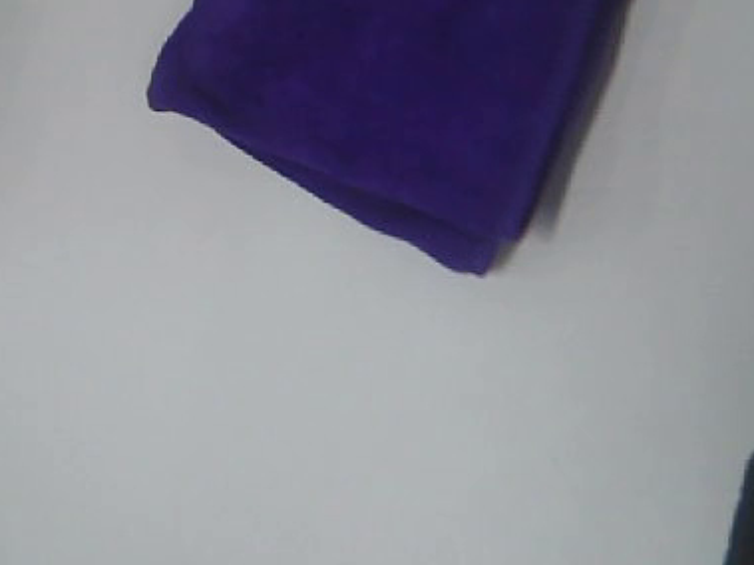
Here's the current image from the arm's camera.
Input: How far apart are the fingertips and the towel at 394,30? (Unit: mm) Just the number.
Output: 268
